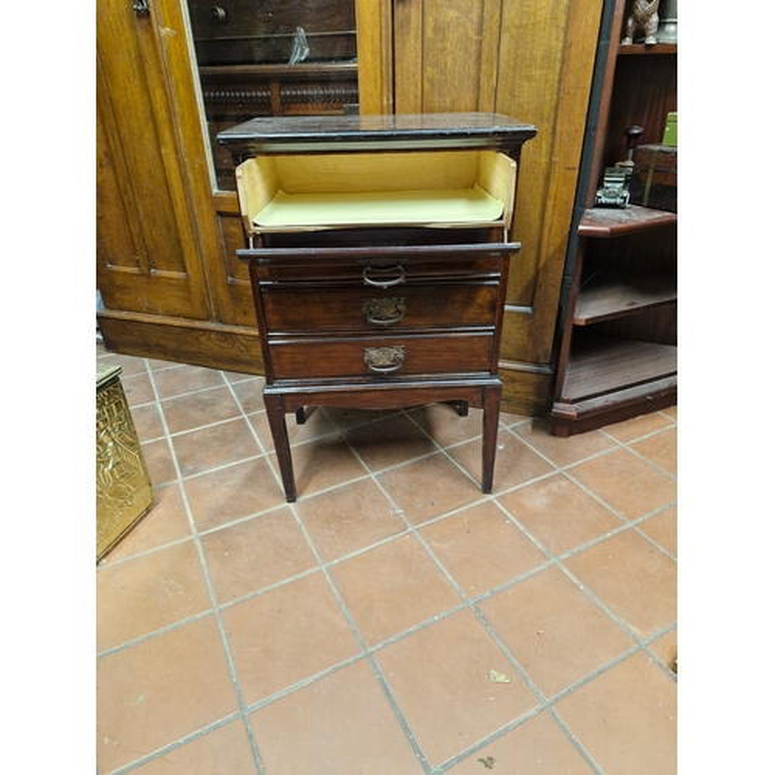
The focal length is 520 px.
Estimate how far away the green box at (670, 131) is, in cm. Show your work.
Endpoints: (670, 112), (670, 147)
Actual size ≈ 10.8 cm
Size in pixels = 147 − 112 = 35 px
Distance from the camera = focal length × actual size ÷ size in pixels = 520 × 10.8 ÷ 35 = 160.5 cm
